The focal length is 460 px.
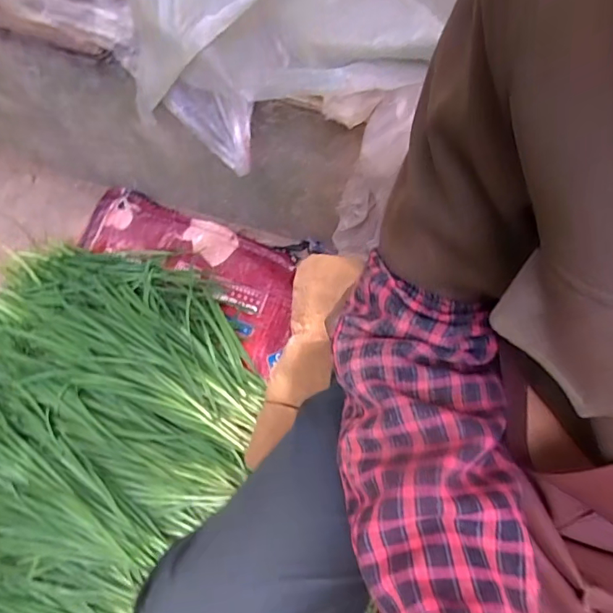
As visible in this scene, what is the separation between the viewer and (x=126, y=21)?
2.334 ft

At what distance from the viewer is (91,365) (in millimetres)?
684

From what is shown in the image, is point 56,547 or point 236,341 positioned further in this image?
point 236,341

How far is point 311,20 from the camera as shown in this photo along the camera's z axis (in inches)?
24.56

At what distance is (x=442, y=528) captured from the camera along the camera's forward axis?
9.75 inches

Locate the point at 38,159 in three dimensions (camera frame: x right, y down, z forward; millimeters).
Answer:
(-610, -325, 1039)

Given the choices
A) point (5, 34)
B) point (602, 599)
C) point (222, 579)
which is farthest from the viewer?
point (5, 34)

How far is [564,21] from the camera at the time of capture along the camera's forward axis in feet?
0.54

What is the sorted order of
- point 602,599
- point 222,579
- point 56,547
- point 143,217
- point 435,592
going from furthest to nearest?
point 143,217 → point 56,547 → point 602,599 → point 222,579 → point 435,592

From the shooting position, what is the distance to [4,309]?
2.447 ft

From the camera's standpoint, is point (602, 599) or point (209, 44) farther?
point (209, 44)

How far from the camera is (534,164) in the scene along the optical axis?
0.615ft

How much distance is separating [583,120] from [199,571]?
0.30 meters

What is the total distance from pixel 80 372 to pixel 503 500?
0.62 m

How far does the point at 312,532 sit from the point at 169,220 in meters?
0.81

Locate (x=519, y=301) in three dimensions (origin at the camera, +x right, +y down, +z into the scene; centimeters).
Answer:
(9.2, 0.0, 21.7)

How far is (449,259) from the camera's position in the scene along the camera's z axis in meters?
0.27

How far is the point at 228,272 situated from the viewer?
925 mm

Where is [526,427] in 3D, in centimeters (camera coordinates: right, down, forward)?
(15.2, 8.8, 33.5)

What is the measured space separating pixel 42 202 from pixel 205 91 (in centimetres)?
60.7

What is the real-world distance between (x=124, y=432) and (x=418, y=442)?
54.6 centimetres

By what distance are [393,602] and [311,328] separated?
0.47 m

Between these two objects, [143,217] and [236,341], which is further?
[143,217]
